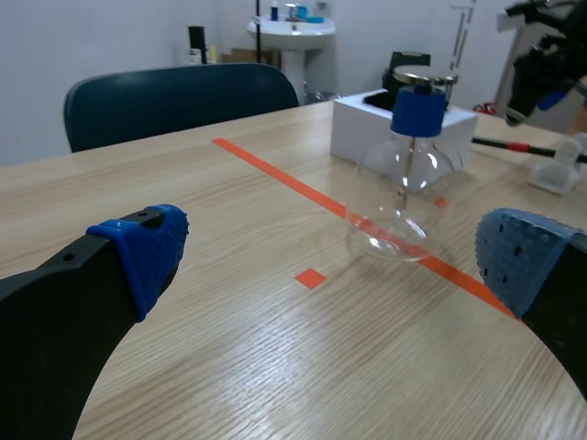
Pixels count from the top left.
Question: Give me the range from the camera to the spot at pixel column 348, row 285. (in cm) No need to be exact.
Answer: 29 centimetres

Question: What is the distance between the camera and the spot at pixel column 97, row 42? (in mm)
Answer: 1291 millimetres

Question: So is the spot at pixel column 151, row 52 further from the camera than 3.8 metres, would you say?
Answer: no

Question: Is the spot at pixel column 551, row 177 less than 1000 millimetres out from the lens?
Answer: yes

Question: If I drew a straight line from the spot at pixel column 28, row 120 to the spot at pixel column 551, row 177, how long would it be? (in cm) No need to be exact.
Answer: 140 centimetres

